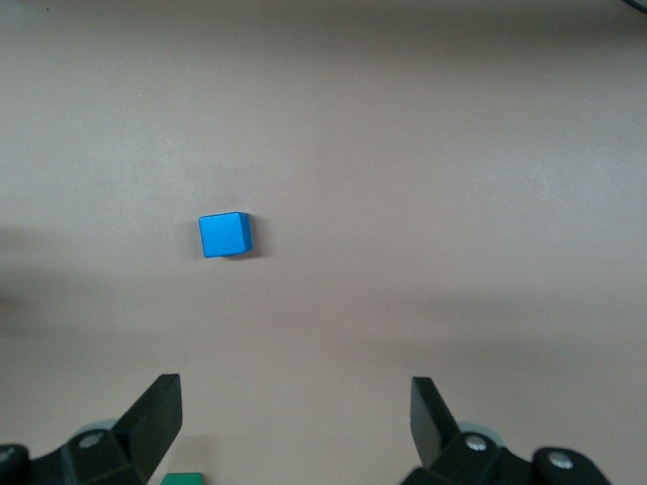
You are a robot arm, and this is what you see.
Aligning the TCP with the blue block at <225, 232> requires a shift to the left.
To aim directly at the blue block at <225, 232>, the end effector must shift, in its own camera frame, up.
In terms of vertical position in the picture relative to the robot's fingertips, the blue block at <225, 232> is further up.
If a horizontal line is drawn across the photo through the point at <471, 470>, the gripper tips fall above it.
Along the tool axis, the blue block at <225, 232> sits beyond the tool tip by 300 mm.
